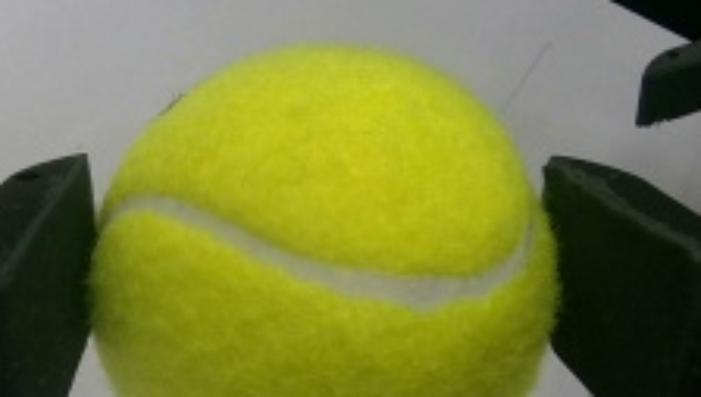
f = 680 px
* **the surface at (x=611, y=311) distance from the tennis ball at (x=320, y=276):** 41 mm
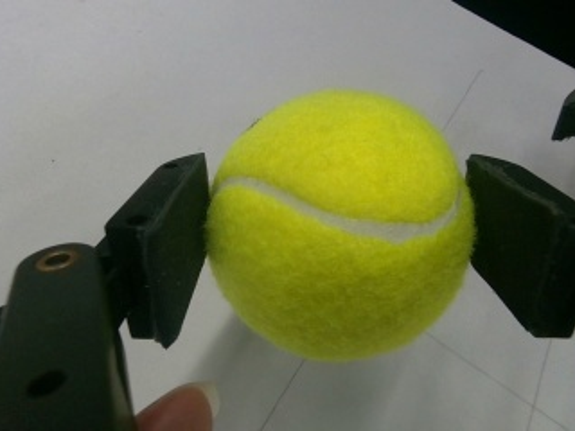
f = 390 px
* **the surface at (x=275, y=24) distance from the ball at (x=338, y=223):** 222 mm
